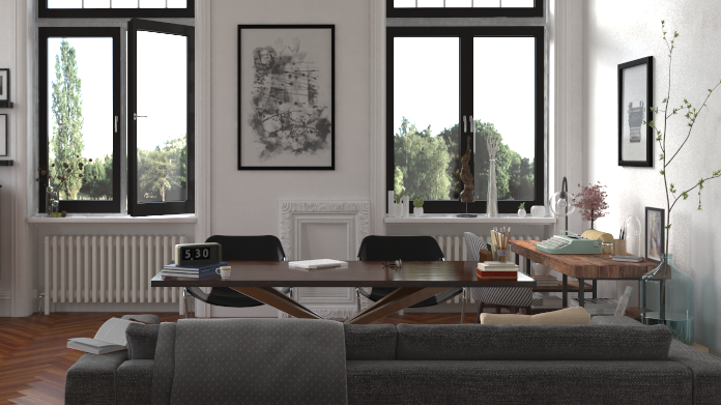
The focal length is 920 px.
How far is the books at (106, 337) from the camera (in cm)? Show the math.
Opposite edges: (77, 350), (141, 317)
True span ≈ 31.0 cm
Span in pixels = √((141 − 77)² + (350 − 317)²) = 72 px
Depth = focal length × true span ÷ span in pixels = 920 × 31.0 ÷ 72 = 396.1 cm
